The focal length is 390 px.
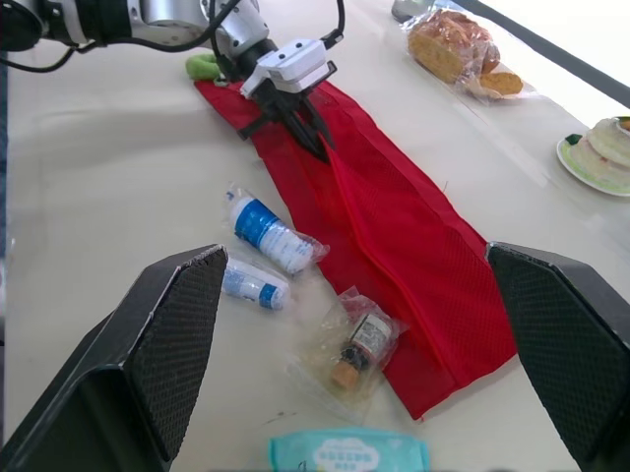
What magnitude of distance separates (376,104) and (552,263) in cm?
49.7

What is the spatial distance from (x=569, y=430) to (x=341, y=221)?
299 mm

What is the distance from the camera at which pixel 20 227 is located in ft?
1.058

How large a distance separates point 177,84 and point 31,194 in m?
0.228

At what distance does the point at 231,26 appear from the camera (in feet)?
1.184

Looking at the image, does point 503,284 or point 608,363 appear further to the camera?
point 503,284

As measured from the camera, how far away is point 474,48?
58.3cm

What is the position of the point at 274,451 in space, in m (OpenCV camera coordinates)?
(-0.025, 0.129, 0.229)

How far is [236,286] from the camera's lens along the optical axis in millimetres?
309

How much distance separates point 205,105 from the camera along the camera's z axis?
0.472 m

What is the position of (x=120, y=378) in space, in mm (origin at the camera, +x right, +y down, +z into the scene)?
(-29, 21, 56)

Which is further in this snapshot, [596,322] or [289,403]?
[289,403]

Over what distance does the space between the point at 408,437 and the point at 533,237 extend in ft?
0.909

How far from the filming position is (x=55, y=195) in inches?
13.81

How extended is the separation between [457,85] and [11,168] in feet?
1.983

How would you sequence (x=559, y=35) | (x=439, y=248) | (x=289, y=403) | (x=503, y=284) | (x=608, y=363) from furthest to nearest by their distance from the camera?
(x=559, y=35) > (x=439, y=248) > (x=289, y=403) > (x=503, y=284) > (x=608, y=363)

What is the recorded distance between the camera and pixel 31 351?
10.29 inches

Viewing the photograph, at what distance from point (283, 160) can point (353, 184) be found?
0.271 ft

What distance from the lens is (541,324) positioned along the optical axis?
7.8 cm

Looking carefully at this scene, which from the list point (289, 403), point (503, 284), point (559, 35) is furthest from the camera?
point (559, 35)

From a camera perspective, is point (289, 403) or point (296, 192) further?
point (296, 192)

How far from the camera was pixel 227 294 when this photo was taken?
0.314 meters

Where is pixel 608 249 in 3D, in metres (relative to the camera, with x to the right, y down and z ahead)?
(0.334, 0.014, 0.431)
